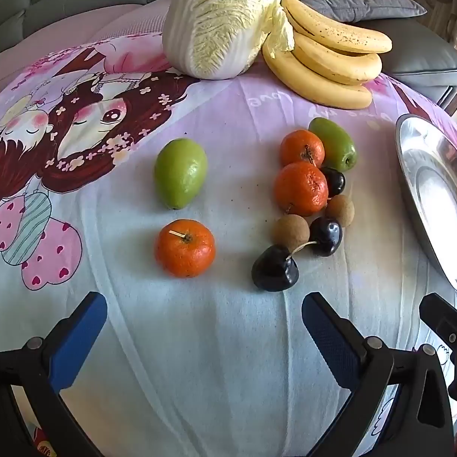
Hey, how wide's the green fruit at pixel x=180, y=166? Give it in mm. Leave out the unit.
37

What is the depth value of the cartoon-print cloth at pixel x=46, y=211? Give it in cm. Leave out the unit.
17.1

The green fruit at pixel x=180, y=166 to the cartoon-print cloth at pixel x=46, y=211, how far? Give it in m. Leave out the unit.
0.132

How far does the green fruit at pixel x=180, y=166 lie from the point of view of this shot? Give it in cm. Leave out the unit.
14.9

